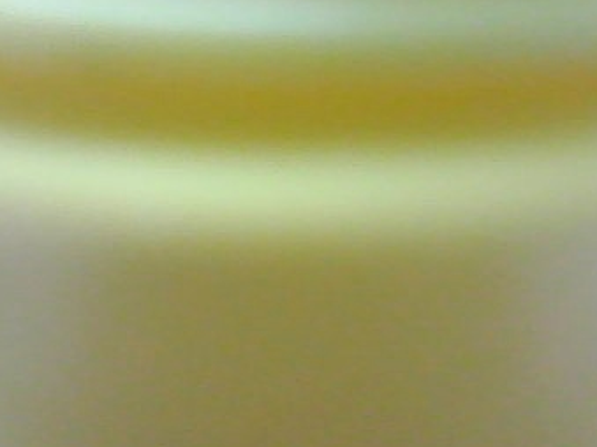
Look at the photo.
Input: distance camera the spot at pixel [592, 287]
Use mm. Reply in plain English.
Output: About 140 millimetres from the camera.
Input: How far away from the viewer does the spot at pixel [532, 393] sit? Use mm. Reply in plain English.
Output: About 116 millimetres from the camera.
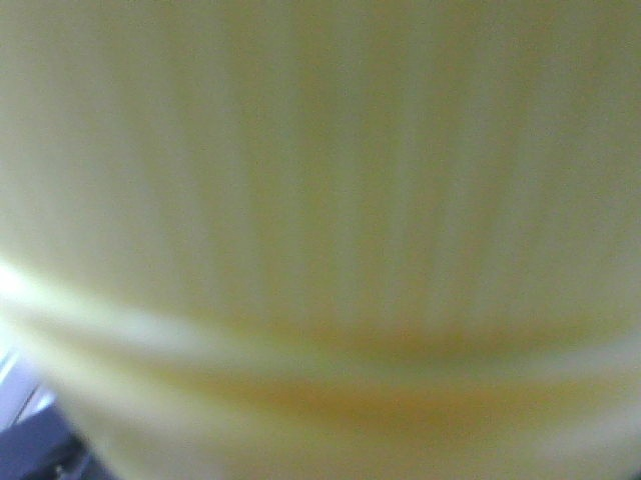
Input: distance camera the spot at pixel [510, 267]
Use mm. Reply in plain English.
Output: About 85 millimetres from the camera.
Input: How far away from the viewer does the spot at pixel [311, 154] sit? Use mm. Reply in plain English.
Output: About 79 millimetres from the camera.
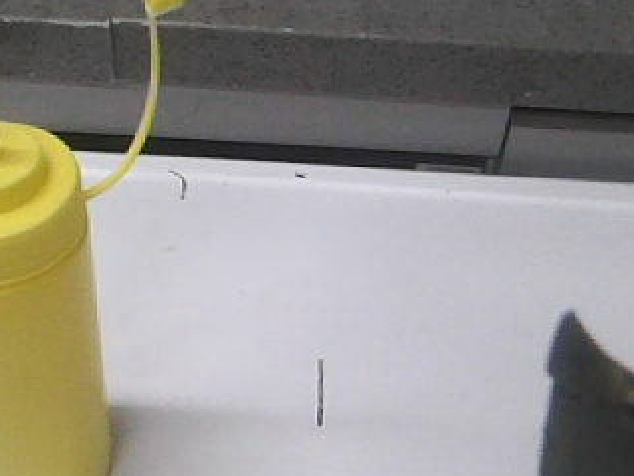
Input: distance camera the spot at pixel [201, 248]
Use mm. Reply in plain English.
Output: About 524 millimetres from the camera.
Input: How far away from the viewer does the spot at pixel [587, 254] sit? Use mm. Reply in plain English.
Output: About 544 millimetres from the camera.
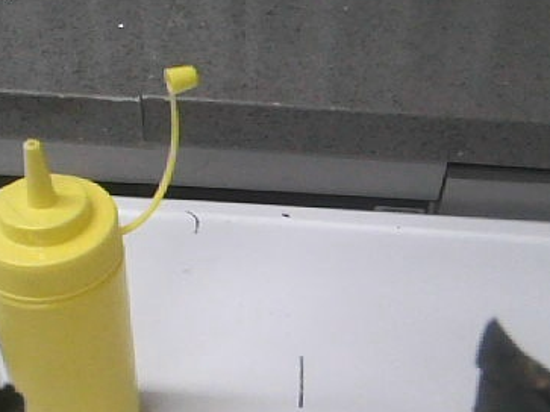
Input: distance camera the spot at pixel [59, 158]
Use mm. Reply in plain English.
Output: About 563 millimetres from the camera.
Input: How far away from the viewer does the spot at pixel [518, 164] sit? Use mm. Reply in plain English.
Output: About 546 millimetres from the camera.
